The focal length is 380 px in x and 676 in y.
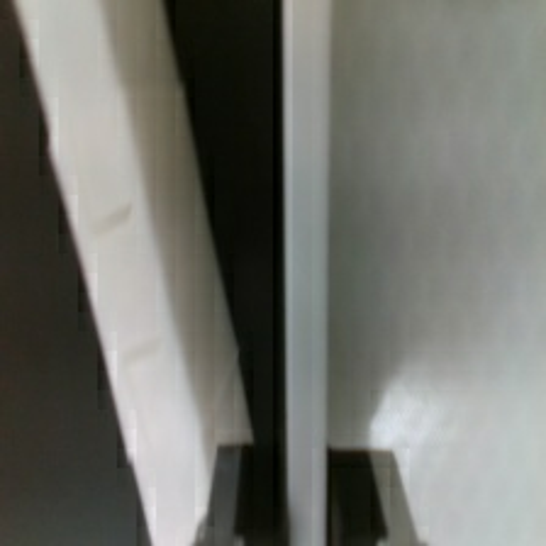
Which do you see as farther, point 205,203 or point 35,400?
point 35,400

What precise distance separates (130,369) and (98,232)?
0.81 inches

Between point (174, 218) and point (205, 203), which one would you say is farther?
point (205, 203)

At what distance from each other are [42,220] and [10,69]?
0.029m

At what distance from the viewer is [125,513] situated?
0.146 meters

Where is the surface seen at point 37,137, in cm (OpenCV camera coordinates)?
(-8.0, -2.5, 12.9)

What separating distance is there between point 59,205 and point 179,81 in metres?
0.052

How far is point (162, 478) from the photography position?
0.100 m

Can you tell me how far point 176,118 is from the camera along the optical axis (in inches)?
4.30

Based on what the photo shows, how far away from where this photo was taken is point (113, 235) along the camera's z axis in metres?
0.093

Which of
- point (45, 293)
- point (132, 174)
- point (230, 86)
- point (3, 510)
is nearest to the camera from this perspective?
point (132, 174)

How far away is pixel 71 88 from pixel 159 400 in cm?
4.6

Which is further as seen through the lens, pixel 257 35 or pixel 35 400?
pixel 35 400

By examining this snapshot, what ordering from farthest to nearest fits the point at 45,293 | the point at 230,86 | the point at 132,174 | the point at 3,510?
the point at 3,510, the point at 45,293, the point at 230,86, the point at 132,174

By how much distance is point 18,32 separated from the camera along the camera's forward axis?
125mm

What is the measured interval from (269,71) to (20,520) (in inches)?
5.79

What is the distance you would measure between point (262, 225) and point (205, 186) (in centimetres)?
1.9

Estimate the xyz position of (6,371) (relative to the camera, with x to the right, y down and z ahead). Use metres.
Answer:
(-0.105, 0.022, 0.149)

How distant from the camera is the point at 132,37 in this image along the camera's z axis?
0.094 meters

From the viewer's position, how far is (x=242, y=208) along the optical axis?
11.8 centimetres

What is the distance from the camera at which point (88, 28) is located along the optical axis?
0.283 ft

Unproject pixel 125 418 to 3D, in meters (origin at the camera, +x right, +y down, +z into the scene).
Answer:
(-0.039, 0.022, 0.100)

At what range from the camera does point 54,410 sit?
5.76 inches
